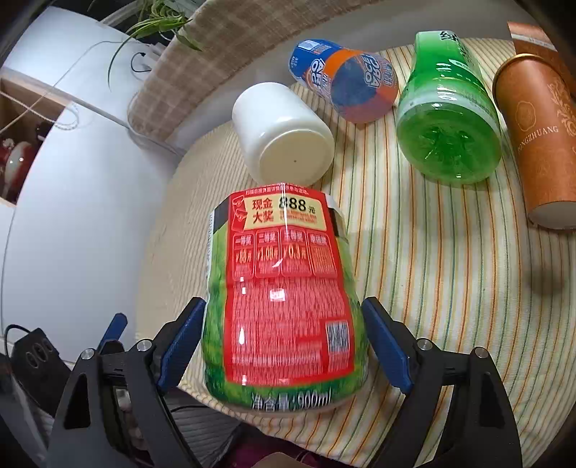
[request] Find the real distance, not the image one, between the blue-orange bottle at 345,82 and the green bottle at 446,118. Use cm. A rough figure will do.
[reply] 8
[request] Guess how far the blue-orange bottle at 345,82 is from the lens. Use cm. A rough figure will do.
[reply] 12
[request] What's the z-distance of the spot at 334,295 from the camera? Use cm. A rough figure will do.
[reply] 8
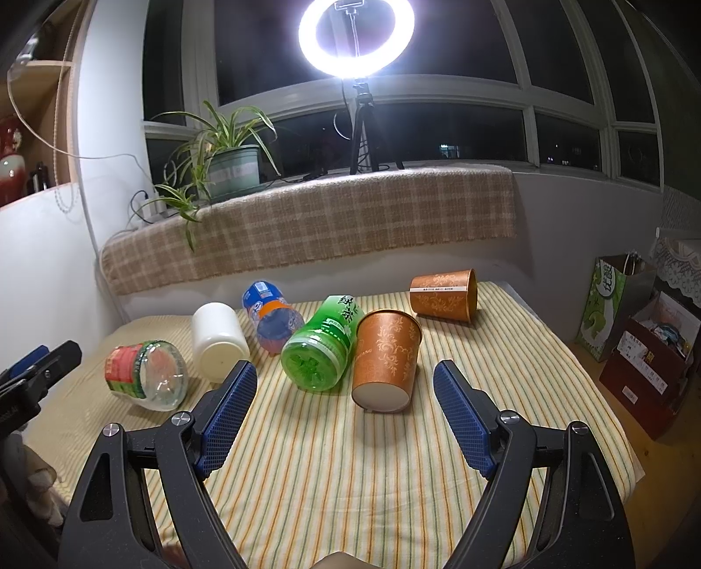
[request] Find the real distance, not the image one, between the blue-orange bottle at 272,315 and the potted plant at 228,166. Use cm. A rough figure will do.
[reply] 39
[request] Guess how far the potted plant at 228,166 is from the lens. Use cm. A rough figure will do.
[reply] 51
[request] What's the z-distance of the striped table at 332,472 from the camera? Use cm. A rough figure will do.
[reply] 18
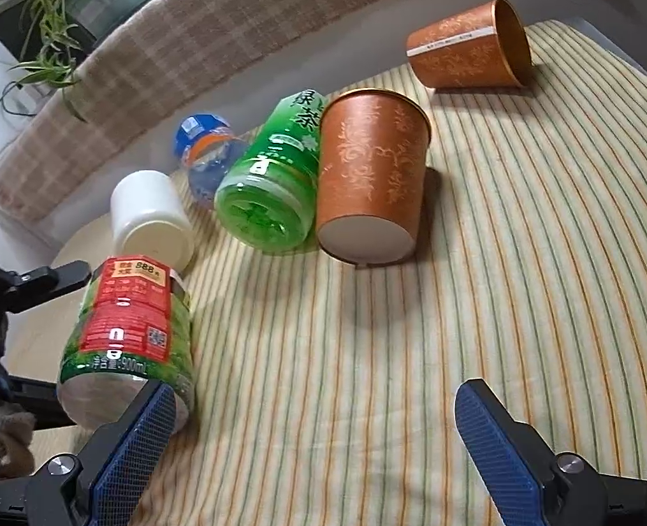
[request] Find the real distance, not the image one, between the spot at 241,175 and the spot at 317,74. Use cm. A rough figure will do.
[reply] 24
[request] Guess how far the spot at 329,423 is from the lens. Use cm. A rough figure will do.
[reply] 18
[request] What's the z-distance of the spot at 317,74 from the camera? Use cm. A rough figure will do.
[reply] 41
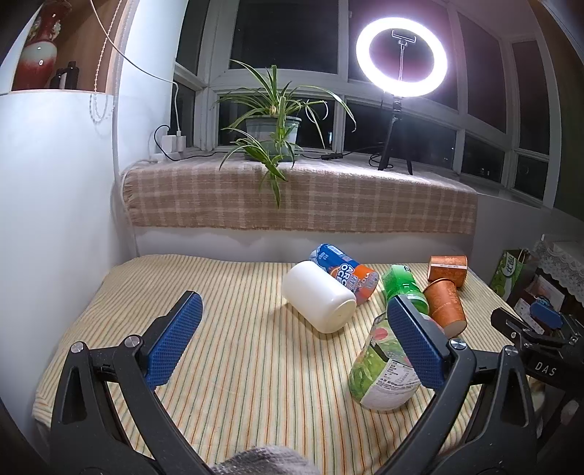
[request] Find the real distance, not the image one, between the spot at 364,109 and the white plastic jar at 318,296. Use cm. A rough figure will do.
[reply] 117
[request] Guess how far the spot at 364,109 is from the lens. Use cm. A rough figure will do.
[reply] 109
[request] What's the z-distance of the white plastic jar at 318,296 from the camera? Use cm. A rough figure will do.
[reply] 28
